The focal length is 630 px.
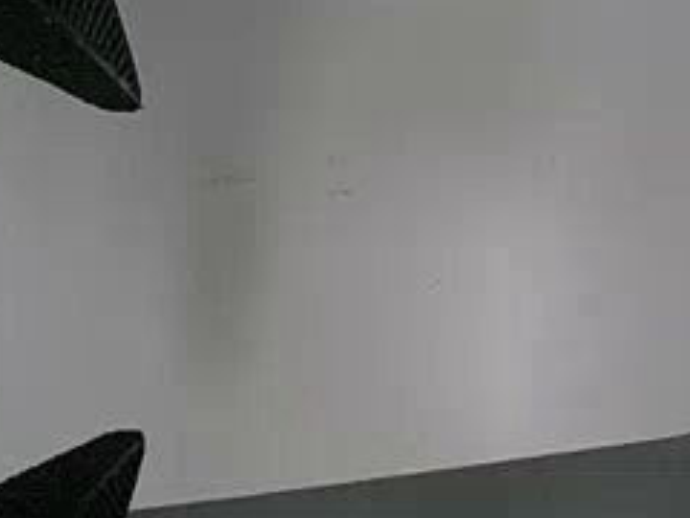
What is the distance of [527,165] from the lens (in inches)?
12.15

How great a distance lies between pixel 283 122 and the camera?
0.268 meters

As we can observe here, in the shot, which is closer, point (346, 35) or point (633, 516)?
point (346, 35)

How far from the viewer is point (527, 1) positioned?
295mm

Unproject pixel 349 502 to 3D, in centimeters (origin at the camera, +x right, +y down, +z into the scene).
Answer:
(1.0, 47.9, 122.4)

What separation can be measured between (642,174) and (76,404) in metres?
0.301

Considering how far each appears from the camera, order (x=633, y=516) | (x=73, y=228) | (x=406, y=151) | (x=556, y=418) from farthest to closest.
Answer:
(x=633, y=516), (x=556, y=418), (x=406, y=151), (x=73, y=228)

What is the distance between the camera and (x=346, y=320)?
28.9cm

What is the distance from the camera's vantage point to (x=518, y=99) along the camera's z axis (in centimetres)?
30.2

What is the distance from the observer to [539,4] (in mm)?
297

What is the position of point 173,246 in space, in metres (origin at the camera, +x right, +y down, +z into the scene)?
(-0.070, -0.005, 0.262)

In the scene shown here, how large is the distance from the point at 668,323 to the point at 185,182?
0.282 metres

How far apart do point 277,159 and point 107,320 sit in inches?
3.75

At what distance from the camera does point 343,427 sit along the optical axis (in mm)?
295

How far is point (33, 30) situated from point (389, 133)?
6.66 inches

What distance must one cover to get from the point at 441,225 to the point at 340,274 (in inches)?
2.16

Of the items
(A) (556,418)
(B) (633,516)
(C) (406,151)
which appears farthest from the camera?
(B) (633,516)

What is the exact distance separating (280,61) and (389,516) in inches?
46.26

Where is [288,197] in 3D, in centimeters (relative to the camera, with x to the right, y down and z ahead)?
(-2.4, -2.7, 27.4)

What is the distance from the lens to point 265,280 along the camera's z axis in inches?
10.84

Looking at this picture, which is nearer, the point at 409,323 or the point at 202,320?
the point at 202,320

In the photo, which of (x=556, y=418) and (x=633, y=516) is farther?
(x=633, y=516)

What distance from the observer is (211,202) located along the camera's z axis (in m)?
0.264
